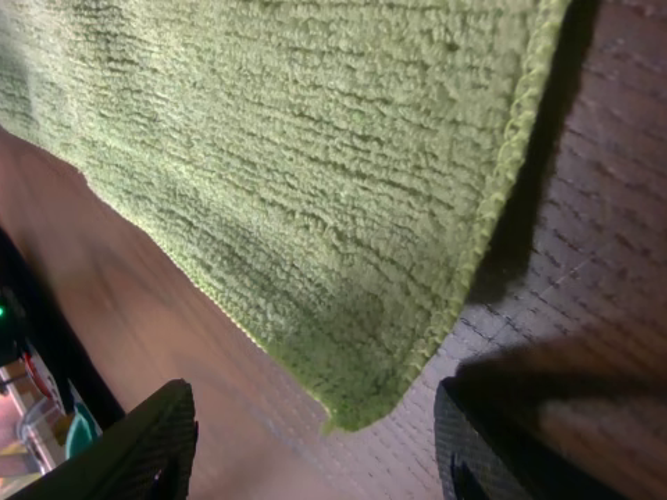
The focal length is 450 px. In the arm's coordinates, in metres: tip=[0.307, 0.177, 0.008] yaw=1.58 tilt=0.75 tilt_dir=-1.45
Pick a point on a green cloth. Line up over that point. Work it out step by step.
Green cloth: pixel (296, 132)
Where the gripper would land: (374, 357)
Error right in the image ~ -0.024 m
Error up in the image ~ 0.051 m
Image right, in the arm's axes = (cos(yaw), sin(yaw)) = (cos(1.58), sin(1.58)) = (-0.009, 1.000)
Image up, in the arm's axes = (-sin(yaw), cos(yaw)) = (-1.000, -0.009)
Move = error right * image right + error up * image up = -0.024 * (-0.009, 1.000) + 0.051 * (-1.000, -0.009) = (-0.051, -0.024) m
New position = tip + move = (0.307, 0.177) + (-0.051, -0.024) = (0.256, 0.153) m
Length of the move = sqrt((-0.051)**2 + (-0.024)**2) = 0.056 m
Already lined up (within 0.02 m)? 0.056 >= 0.02, so no
